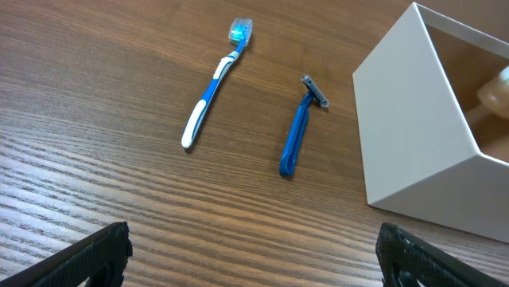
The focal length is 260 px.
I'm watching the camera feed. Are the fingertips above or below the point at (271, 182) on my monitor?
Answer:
Below.
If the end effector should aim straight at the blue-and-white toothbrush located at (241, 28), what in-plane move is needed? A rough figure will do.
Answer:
Left by 0.02 metres, up by 0.06 metres.
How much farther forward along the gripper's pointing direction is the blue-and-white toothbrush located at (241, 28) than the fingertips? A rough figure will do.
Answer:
Around 0.26 metres.
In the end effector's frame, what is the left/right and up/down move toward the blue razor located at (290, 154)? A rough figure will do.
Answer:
Right by 0.03 metres, down by 0.04 metres.
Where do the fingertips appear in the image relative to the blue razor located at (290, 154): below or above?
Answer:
Below.
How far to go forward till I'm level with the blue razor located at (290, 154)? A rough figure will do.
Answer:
Around 0.13 metres.
